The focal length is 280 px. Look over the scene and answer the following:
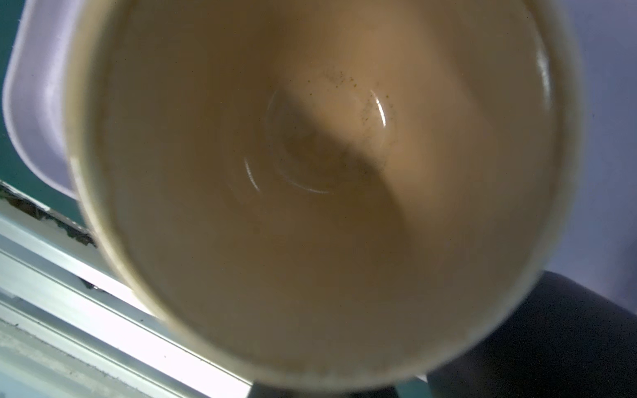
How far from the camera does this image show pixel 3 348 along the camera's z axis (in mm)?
166

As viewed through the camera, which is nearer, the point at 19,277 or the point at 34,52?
the point at 34,52

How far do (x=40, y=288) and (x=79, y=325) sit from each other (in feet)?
0.095

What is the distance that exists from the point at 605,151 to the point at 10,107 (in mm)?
276

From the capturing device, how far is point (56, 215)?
5.87 inches

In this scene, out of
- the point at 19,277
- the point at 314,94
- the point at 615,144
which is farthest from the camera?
the point at 19,277

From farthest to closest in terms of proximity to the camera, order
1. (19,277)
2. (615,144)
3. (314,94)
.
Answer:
(19,277)
(615,144)
(314,94)

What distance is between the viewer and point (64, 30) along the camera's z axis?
0.385ft

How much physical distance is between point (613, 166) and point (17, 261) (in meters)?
0.313

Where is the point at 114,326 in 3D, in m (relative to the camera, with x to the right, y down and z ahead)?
(-0.118, 0.068, 0.165)

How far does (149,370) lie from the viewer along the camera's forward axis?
173 millimetres

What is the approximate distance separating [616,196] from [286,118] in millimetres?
163

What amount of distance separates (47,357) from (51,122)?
0.429 feet

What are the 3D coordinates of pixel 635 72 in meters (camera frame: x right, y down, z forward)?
(0.144, -0.054, 0.123)

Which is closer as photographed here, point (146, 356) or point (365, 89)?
point (365, 89)

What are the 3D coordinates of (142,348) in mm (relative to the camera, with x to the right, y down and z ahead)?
(-103, 81, 168)

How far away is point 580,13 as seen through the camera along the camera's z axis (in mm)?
117

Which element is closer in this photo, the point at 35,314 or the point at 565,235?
the point at 565,235

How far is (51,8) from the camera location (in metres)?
0.112

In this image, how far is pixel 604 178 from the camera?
0.136 meters

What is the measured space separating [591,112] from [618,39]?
0.100 feet

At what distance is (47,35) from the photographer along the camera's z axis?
0.116 meters

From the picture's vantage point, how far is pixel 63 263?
15.6 cm
